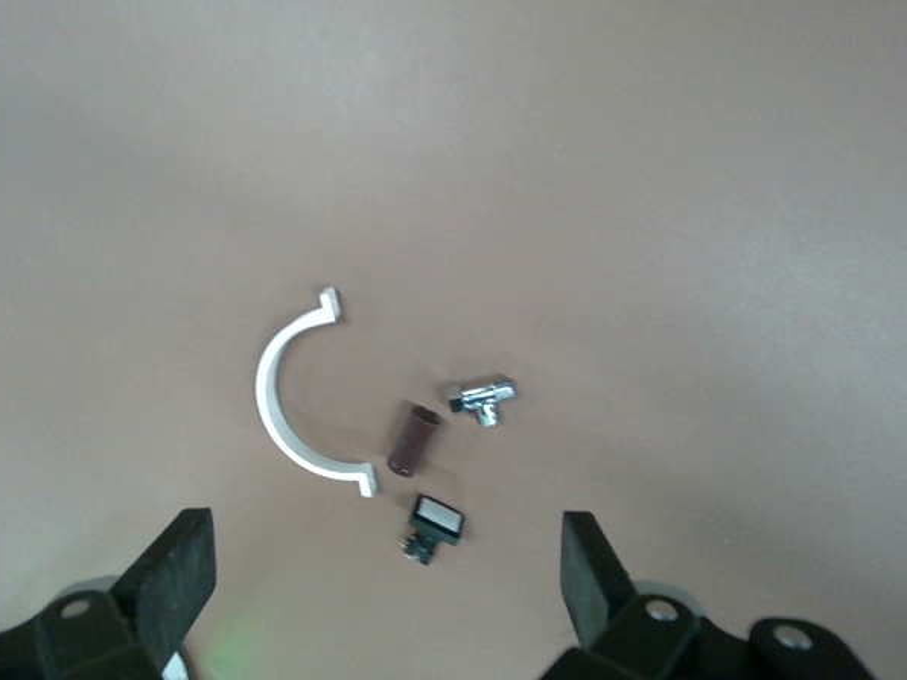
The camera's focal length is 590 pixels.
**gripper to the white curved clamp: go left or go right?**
left

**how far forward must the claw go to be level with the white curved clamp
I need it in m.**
0.382

